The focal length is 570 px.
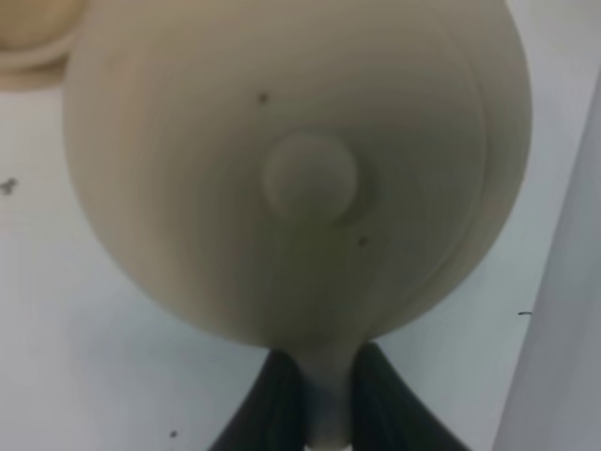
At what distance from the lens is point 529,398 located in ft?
1.202

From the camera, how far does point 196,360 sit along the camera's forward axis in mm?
255

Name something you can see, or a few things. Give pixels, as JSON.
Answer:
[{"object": "brown teapot", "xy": [281, 169]}]

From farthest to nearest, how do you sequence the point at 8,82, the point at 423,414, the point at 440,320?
the point at 440,320
the point at 8,82
the point at 423,414

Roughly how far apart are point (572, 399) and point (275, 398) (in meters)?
0.356

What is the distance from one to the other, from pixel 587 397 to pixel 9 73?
15.39 inches

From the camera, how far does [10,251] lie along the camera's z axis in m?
0.208

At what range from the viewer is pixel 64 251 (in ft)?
0.712

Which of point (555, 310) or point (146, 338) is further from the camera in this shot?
point (555, 310)

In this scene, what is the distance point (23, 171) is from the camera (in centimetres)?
20.3

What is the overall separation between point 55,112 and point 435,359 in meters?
0.235

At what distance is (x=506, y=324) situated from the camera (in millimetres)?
341

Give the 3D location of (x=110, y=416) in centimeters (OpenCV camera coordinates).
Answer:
(-8.1, 8.0, 24.2)

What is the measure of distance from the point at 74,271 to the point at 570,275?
0.283 metres

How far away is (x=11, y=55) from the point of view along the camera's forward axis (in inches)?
7.35

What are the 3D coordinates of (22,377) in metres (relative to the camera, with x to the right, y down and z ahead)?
(-0.107, 0.057, 0.220)

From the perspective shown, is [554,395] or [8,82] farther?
[554,395]

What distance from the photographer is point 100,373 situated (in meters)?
0.235
